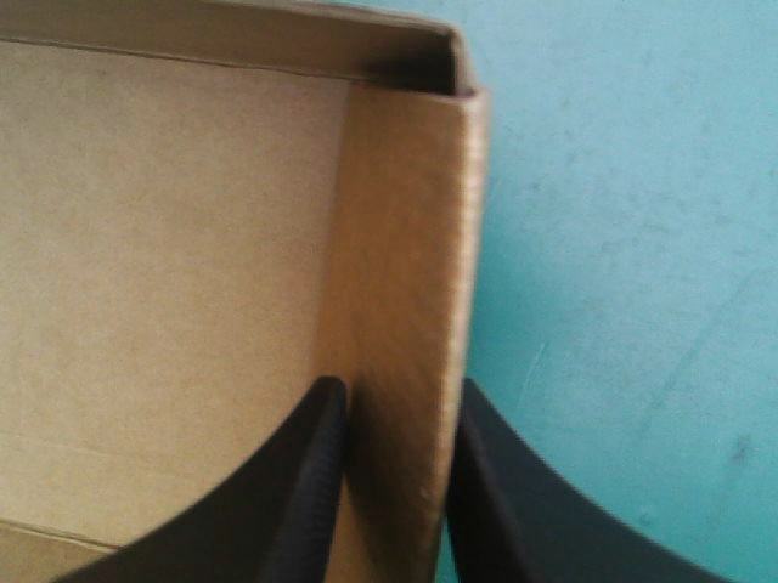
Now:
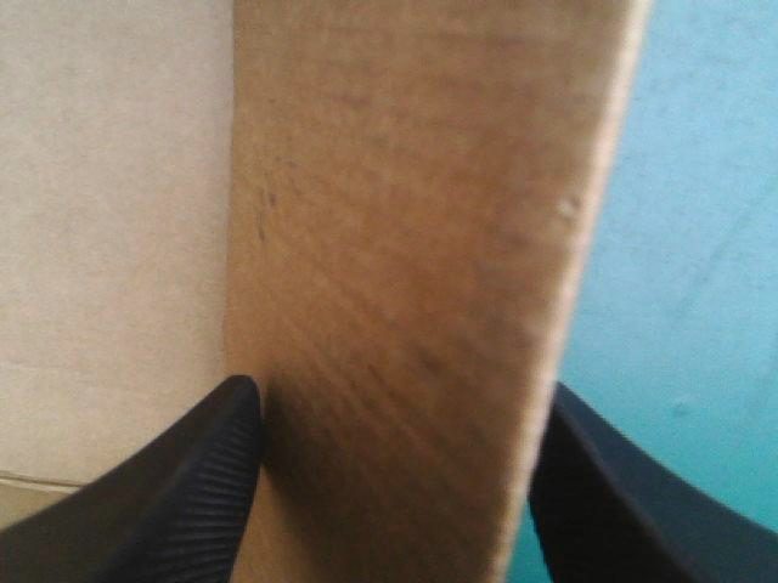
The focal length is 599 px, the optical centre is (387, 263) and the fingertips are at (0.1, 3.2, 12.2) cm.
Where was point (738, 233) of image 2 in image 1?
[684, 367]
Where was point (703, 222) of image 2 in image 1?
[654, 357]
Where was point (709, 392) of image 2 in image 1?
[670, 505]
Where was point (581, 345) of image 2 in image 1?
[556, 456]
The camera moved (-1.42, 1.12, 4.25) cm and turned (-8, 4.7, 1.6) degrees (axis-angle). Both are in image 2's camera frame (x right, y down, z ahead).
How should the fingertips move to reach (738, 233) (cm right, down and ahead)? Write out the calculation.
In image 1: (684, 367)
Lens distortion: small
With the camera's turn undone = (684, 367) rotated by (8, -4.7, -1.6) degrees = (623, 273)
Disparity in x = 623 - 738 = -115 px
Pixels from centre = 623 - 387 = 236 px
Depth = (focal length × move right - pixels from centre × move ahead) / disparity = (599 × (-1.42) - 236 × 4.25) / (-115) = (-850.58 - 1003) / (-115) = -1853.58 / (-115) = 16.1 cm
Right of the camera = (x - centre x) × depth / focal length = (738 - 387) × 16.1 / 599 = 9.4 cm
Down from the camera = (y - centre y) × depth / focal length = (233 - 263) × 16.1 / 599 = -0.8 cm
From the fingertips = (right, down, depth) - fingertips = (9.4, -0.8, 16.1) - (0.1, 3.2, 12.2) = (9.3, -4.0, 3.9) cm
Between the fingers? no
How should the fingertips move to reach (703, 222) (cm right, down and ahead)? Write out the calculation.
In image 1: (654, 357)
Lens distortion: small
With the camera's turn undone = (654, 357) rotated by (8, -4.7, -1.6) degrees = (596, 264)
Disparity in x = 596 - 703 = -107 px
Pixels from centre = 596 - 387 = 209 px
Depth = (focal length × move right - pixels from centre × move ahead) / disparity = (599 × (-1.42) - 209 × 4.25) / (-107) = (-850.58 - 888.25) / (-107) = -1738.83 / (-107) = 16.3 cm
Right of the camera = (x - centre x) × depth / focal length = (703 - 387) × 16.3 / 599 = 8.6 cm
Down from the camera = (y - centre y) × depth / focal length = (222 - 263) × 16.3 / 599 = -1.1 cm
From the fingertips = (right, down, depth) - fingertips = (8.6, -1.1, 16.3) - (0.1, 3.2, 12.2) = (8.5, -4.3, 4.1) cm
Between the fingers? no
